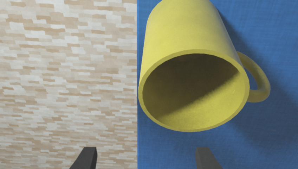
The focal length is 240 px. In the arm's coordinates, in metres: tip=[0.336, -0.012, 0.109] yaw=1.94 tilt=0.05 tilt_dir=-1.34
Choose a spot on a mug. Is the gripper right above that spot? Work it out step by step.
Mug: pixel (194, 77)
Where the gripper would land: (154, 32)
Gap right in the image ≈ 0.043 m
Gap up in the image ≈ -0.031 m
Image right, in the arm's axes = (cos(yaw), sin(yaw)) = (cos(1.94), sin(1.94)) = (-0.361, 0.933)
Image up, in the arm's axes = (-sin(yaw), cos(yaw)) = (-0.933, -0.361)
Move = gap right × image right + gap up × image up = 0.043 × (-0.361, 0.933) + (-0.031) × (-0.933, -0.361) = (0.013, 0.051) m
Goal = tip + move = (0.336, -0.012) + (0.013, 0.051) = (0.349, 0.039) m
Length of the move = √(0.013² + 0.051²) = 0.053 m
Lined up (within 0.02 m)? 0.053 ≥ 0.02, so no
